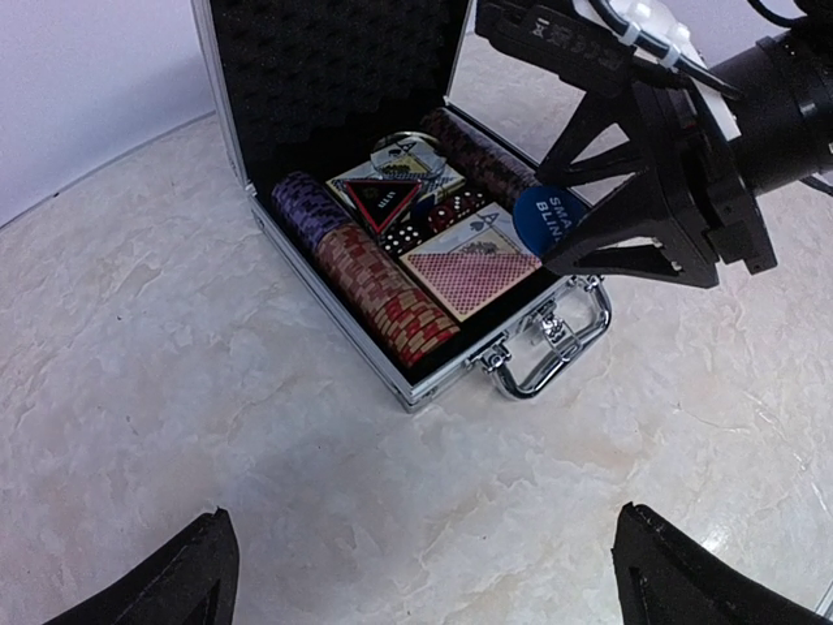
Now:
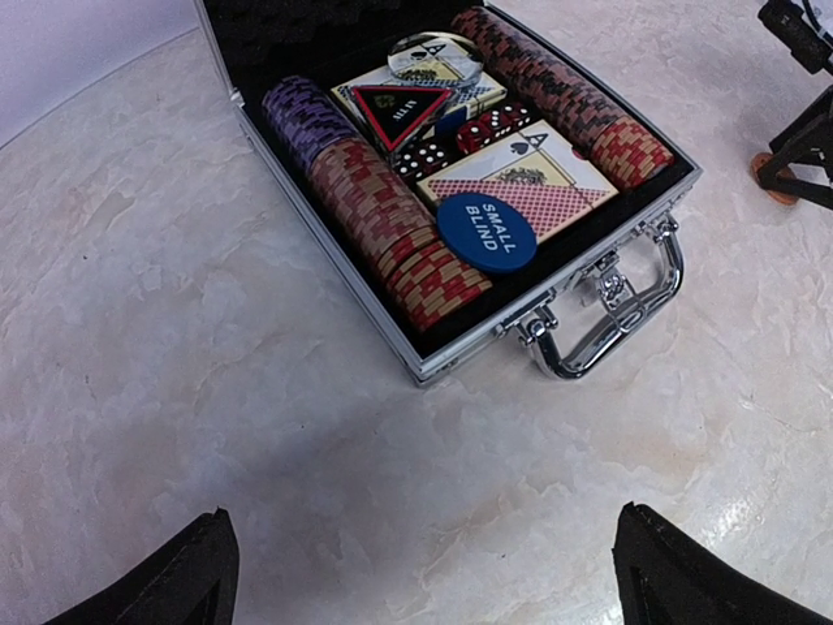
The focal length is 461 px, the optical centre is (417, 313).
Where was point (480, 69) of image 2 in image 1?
[444, 162]
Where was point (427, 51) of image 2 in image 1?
[401, 148]
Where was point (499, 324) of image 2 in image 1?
[466, 359]
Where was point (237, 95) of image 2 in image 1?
[250, 186]
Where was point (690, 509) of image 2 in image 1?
[634, 495]
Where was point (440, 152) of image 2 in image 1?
[415, 232]
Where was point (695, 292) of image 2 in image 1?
[624, 327]
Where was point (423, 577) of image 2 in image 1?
[422, 558]
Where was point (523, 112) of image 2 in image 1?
[479, 196]
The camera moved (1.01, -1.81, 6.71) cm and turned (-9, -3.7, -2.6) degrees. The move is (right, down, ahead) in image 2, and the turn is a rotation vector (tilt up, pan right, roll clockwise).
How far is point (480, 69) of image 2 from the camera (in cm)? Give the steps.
Match in image 1: (444, 162)
Lens distortion: too large to triangulate
Depth by eye ≈ 26.1 cm
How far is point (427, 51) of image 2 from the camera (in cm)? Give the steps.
Match in image 1: (401, 148)
Lens distortion: too large to triangulate
Depth by eye ≈ 26.6 cm
